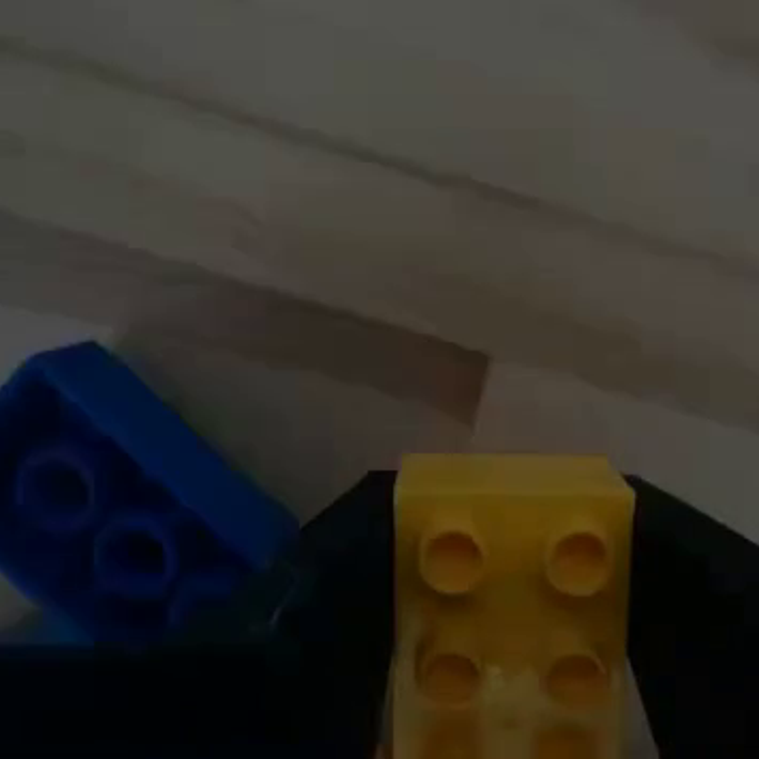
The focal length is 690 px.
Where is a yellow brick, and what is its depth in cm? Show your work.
Location: (509, 522)
Edge pixels: (395, 606), (624, 611)
Apparent span = √((624 - 395)² + (611 - 606)²) = 229 px
Real span ≈ 3.0 cm
Depth = focal length × real span / apparent span = 690 × 3.0 / 229 = 9.0 cm
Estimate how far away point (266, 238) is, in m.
0.125
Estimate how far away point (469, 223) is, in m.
0.124
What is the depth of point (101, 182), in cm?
12.3
